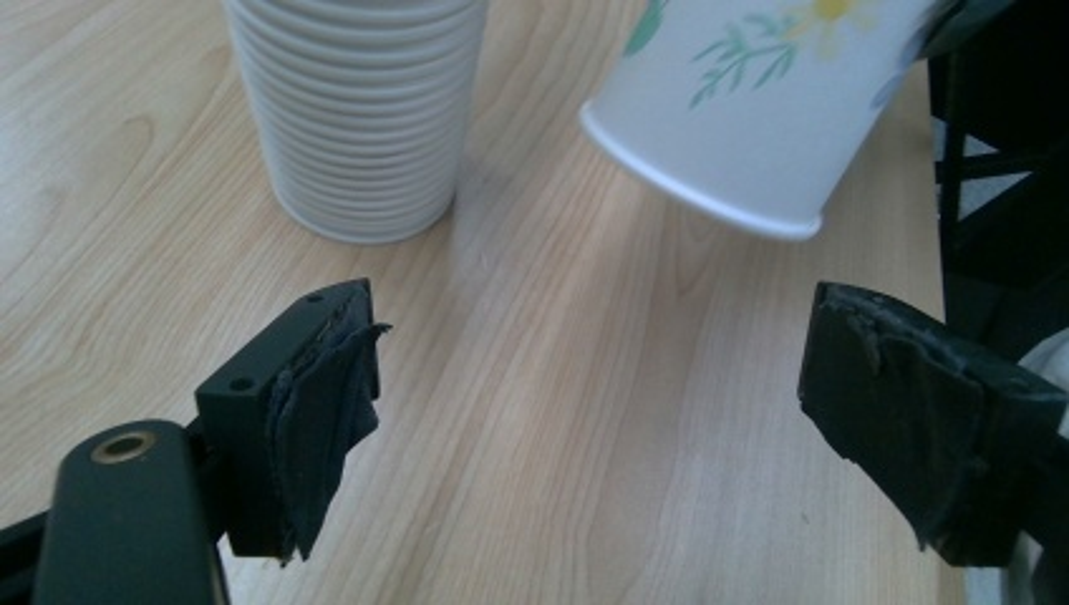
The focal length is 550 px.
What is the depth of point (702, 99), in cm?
10.8
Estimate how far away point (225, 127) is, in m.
0.21
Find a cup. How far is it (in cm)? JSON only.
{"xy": [359, 66], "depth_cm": 13.9}
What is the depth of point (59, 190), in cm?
18.7
